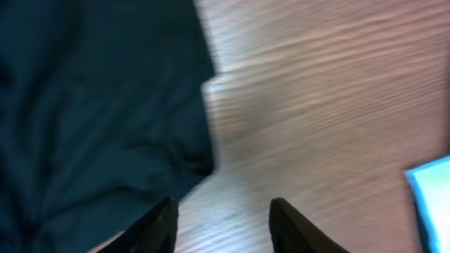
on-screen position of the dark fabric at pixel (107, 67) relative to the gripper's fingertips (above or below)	above
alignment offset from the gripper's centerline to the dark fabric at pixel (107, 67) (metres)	left by 0.122; up by 0.028
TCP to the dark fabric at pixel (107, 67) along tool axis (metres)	0.168
